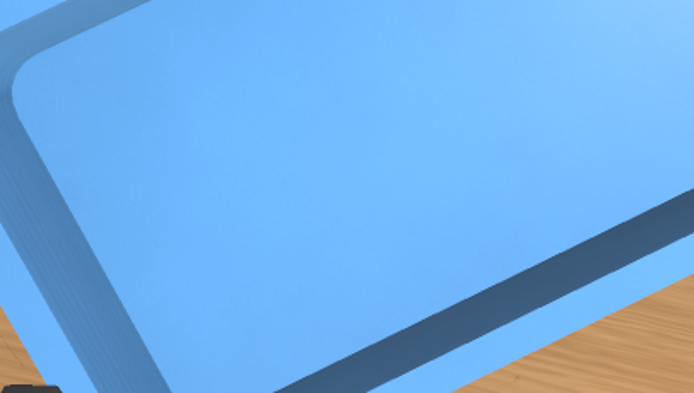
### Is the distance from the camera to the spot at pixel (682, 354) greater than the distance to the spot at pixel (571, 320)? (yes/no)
Yes

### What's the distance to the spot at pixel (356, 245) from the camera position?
I'd say 19.3cm.

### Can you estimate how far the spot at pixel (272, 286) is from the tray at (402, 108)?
The distance is about 5.3cm.

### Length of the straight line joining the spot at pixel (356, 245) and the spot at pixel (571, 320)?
About 5.6cm, straight-line.

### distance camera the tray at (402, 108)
About 18.8cm.

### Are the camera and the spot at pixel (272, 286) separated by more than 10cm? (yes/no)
Yes

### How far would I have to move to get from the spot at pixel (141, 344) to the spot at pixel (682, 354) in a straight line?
Just about 13.5cm.

